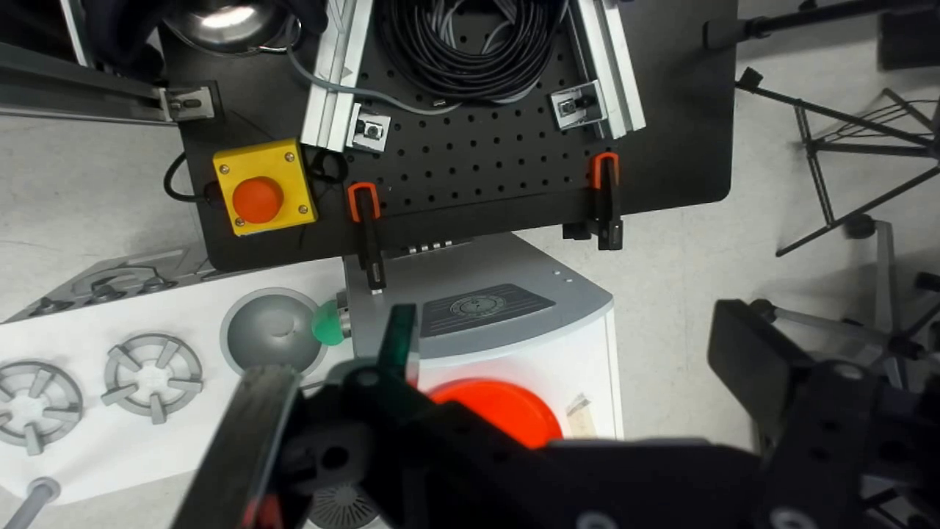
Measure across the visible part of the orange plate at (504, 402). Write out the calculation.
True size ≈ 12.1 cm
Edge pixels: (453, 382), (561, 435)
Apparent size = √((561 − 453)² + (435 − 382)²) = 120 px
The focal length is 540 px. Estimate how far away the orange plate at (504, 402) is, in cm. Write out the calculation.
Depth = focal length × true size ÷ apparent size = 540 × 12.1 ÷ 120 = 54.5 cm
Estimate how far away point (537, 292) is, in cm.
55.8
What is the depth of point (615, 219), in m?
0.583
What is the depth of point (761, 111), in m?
1.442
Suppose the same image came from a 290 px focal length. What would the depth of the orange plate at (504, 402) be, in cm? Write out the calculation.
Depth = focal length × true size ÷ apparent size = 290 × 12.1 ÷ 120 = 29.2 cm
